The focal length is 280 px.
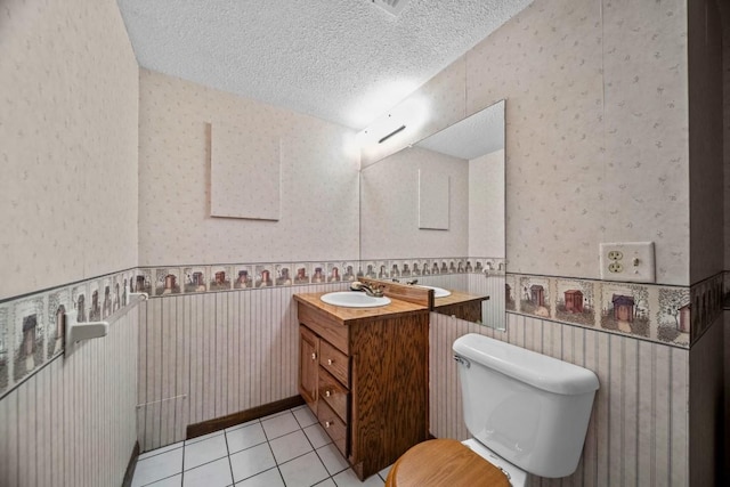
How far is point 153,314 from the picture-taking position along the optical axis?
62.3 inches

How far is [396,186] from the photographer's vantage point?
198 centimetres

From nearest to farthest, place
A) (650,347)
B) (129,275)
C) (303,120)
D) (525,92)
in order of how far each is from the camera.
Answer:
(650,347) → (525,92) → (129,275) → (303,120)

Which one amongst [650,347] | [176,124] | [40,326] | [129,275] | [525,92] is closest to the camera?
[40,326]

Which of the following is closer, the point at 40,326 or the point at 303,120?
the point at 40,326

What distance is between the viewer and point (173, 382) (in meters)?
1.63

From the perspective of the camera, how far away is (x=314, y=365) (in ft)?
5.72

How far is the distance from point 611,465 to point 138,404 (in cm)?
215

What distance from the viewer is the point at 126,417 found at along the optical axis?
132cm

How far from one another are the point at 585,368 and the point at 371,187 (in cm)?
167

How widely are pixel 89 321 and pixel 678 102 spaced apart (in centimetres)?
186

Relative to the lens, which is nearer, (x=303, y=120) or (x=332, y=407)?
(x=332, y=407)

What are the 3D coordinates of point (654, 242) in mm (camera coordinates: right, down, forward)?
(837, -3, 804)

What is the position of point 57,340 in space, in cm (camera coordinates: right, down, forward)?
(-78, 25, 71)

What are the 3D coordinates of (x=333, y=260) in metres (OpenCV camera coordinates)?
(-0.24, 0.13, 2.16)

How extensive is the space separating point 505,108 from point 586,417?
3.86 feet

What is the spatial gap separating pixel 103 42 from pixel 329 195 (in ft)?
4.49

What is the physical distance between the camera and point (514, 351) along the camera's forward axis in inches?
41.1

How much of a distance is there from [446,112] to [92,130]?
152cm

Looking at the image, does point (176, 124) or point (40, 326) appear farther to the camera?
point (176, 124)

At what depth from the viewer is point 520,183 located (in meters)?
1.14

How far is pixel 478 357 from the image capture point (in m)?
1.04

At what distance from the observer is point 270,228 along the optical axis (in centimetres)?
192
